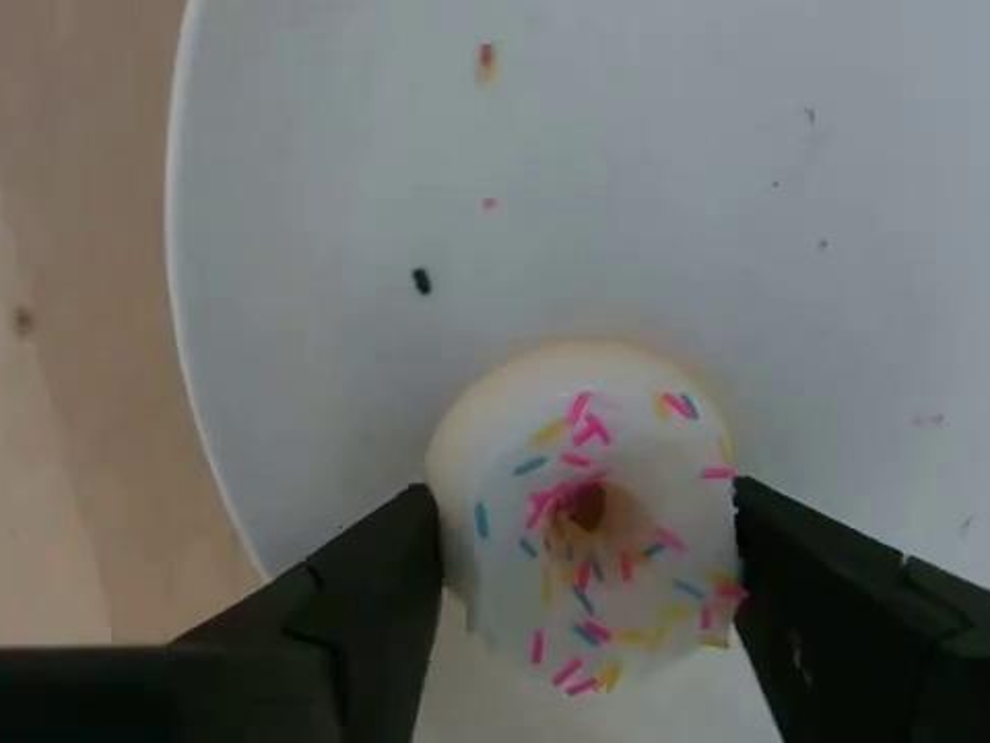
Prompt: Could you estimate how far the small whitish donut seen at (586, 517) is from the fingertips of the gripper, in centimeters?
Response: 1.5 cm

